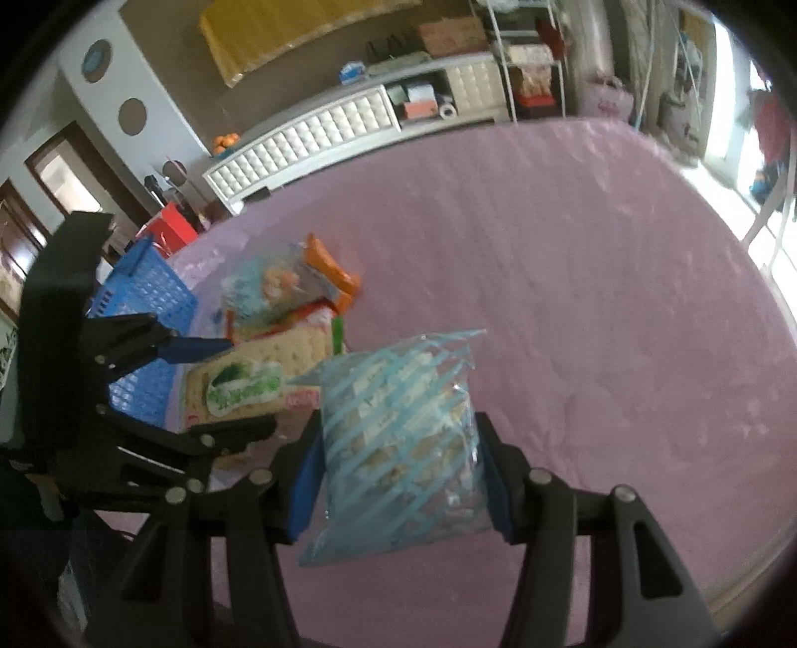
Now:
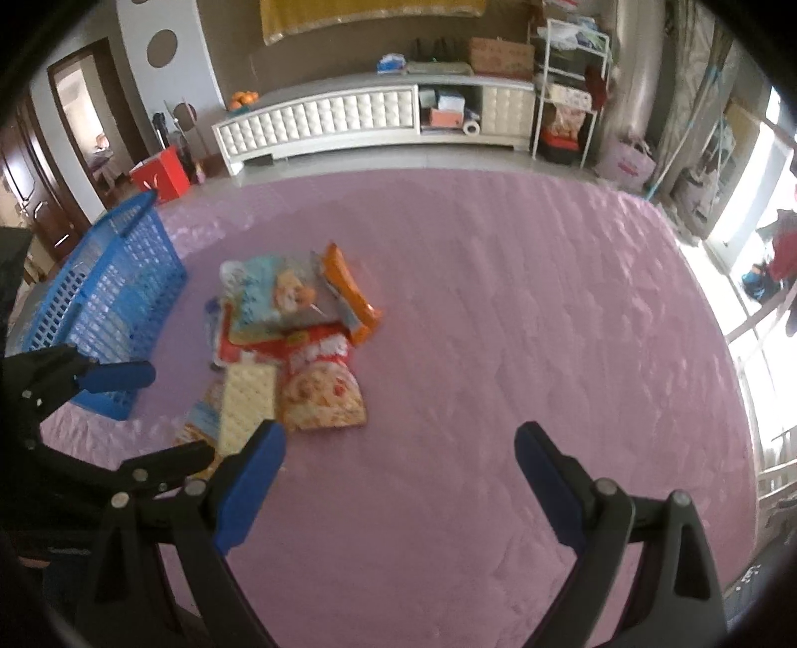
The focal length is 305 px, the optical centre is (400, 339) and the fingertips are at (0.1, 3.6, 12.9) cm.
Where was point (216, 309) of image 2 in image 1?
[220, 318]
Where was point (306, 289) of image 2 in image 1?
[287, 275]
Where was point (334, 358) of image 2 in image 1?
[321, 327]
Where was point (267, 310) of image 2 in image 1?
[258, 301]
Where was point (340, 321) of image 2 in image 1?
[324, 296]
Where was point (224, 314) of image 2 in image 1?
[227, 320]
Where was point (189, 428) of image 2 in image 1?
[210, 417]
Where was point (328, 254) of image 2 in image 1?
[307, 243]
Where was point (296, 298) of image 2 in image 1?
[280, 285]
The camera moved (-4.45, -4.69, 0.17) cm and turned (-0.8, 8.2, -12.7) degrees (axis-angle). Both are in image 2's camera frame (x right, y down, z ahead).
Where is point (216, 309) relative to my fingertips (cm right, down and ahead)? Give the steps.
Match in image 1: (220, 318)
Lens distortion: significant, but it mostly cancels in the depth
Corrected for the turn = (220, 318) rotated by (0.8, -8.2, 12.7) degrees = (166, 263)
Parallax in x = 166 - 216 = -50 px
Pixels from centre = 166 - 400 = -234 px
Depth = (focal length · move right - pixels from centre · move ahead) / parallax = (305 · (-4.45) - (-234) · 0.17) / (-50) = (-1357.25 - (-39.78)) / (-50) = -1317.47 / (-50) = 26.3 cm
Right of the camera ≈ -18.2 cm
Down from the camera ≈ -2.9 cm
From the fingertips = (right, down, depth) - fingertips = (-18.2, -2.9, 26.3) - (0.1, 3.6, 12.9) = (-18.3, -6.5, 13.4) cm
Would the fingertips close on that exact spot? no
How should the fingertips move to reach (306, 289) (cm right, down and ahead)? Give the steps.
Match in image 1: (287, 275)
Lens distortion: too large to triangulate
Depth by eye ≈ 24.6 cm
Right of the camera ≈ -7.9 cm
Down from the camera ≈ -4.1 cm
From the fingertips = (right, down, depth) - fingertips = (-7.9, -4.1, 24.6) - (0.1, 3.6, 12.9) = (-8.0, -7.7, 11.7) cm
Would the fingertips close on that exact spot? no
